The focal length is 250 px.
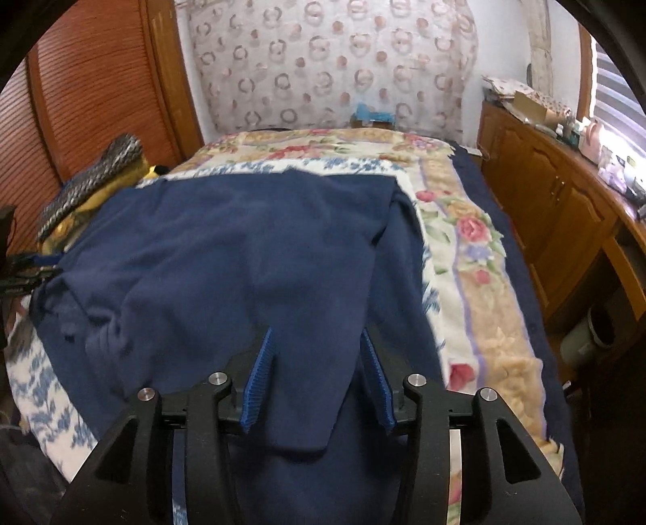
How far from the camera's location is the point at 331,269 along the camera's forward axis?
18.0 cm

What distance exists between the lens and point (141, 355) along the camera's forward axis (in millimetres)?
141

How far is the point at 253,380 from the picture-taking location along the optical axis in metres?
0.077

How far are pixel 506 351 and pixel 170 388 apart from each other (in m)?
0.528

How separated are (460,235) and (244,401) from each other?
70.0 cm

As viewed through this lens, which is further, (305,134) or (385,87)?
(385,87)

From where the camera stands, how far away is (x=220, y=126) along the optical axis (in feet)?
6.373

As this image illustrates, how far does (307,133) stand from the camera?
1252mm

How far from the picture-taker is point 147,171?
425mm

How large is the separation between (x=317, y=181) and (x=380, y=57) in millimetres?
1878

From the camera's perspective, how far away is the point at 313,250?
0.195m

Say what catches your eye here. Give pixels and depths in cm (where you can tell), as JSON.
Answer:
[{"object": "wooden cabinet", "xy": [565, 210]}, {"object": "floral bedspread", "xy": [477, 258], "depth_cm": 54.3}, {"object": "louvred wardrobe", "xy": [93, 89]}]

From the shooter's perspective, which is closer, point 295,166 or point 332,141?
point 295,166

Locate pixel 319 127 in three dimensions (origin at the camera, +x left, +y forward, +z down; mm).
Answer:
(-27, 1849, -1173)

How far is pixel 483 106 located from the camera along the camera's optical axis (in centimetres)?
133.3

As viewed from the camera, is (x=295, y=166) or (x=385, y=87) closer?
(x=295, y=166)

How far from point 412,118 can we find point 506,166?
82.2 cm

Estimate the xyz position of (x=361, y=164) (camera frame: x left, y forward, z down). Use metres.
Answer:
(-0.065, 0.333, -0.148)
